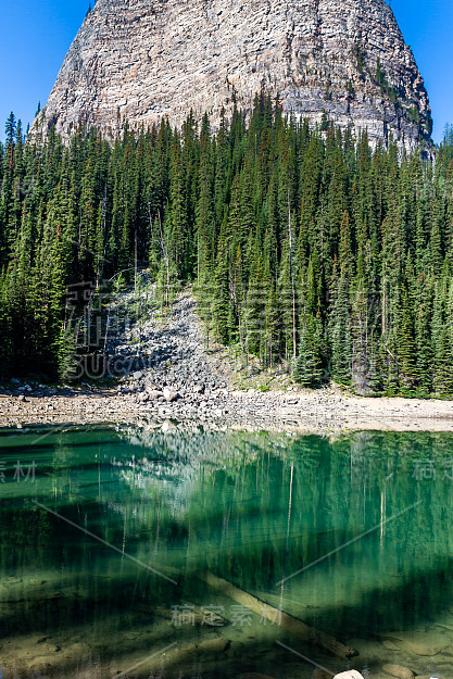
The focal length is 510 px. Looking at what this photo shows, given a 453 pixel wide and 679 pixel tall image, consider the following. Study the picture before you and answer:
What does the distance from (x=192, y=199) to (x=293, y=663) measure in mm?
73692

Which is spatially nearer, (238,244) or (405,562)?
(405,562)

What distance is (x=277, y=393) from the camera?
4883 centimetres

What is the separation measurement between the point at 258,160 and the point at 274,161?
8.91 ft

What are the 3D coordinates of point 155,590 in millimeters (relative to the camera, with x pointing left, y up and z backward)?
(1405, -4980, -10196)

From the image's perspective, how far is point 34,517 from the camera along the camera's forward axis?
49.1 ft

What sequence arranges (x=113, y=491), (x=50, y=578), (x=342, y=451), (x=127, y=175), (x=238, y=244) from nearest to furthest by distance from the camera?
(x=50, y=578) < (x=113, y=491) < (x=342, y=451) < (x=238, y=244) < (x=127, y=175)

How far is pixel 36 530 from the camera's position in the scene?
1376 cm

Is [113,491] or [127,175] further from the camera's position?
[127,175]

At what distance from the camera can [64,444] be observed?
26559 millimetres

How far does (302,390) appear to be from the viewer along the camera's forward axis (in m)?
49.6

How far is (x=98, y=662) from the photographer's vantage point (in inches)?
292

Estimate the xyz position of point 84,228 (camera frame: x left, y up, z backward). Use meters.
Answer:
(19.22, 14.99, -68.35)

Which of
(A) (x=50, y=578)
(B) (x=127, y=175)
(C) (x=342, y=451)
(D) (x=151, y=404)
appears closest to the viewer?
(A) (x=50, y=578)

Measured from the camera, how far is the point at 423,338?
52010mm

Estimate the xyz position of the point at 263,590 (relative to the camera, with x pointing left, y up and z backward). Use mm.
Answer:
(-754, -5131, -10504)

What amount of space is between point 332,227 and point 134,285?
2722 cm

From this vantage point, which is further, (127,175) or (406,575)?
(127,175)

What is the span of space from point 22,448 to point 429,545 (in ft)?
61.7

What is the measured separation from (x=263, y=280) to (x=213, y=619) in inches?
1958

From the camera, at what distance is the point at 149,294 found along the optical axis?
2580 inches

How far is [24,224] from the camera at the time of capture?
62832mm

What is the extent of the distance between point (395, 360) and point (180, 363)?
864 inches
